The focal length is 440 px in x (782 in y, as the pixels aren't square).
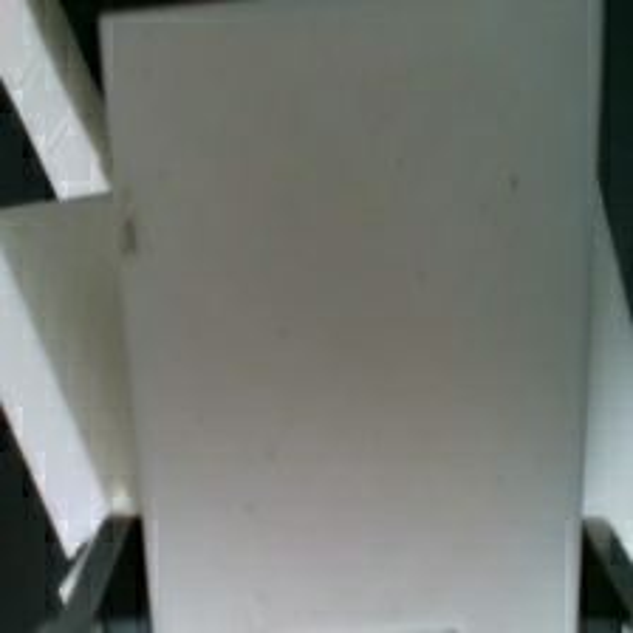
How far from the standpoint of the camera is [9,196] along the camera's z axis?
222mm

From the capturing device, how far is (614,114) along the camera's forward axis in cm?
20.6

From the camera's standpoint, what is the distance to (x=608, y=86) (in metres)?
0.204

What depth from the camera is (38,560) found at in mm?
254

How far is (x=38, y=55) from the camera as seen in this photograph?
0.652 feet

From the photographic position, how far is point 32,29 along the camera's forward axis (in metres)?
0.196

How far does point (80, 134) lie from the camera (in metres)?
0.202

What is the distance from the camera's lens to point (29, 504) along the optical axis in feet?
0.822

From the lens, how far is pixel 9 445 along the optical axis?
24.6 cm
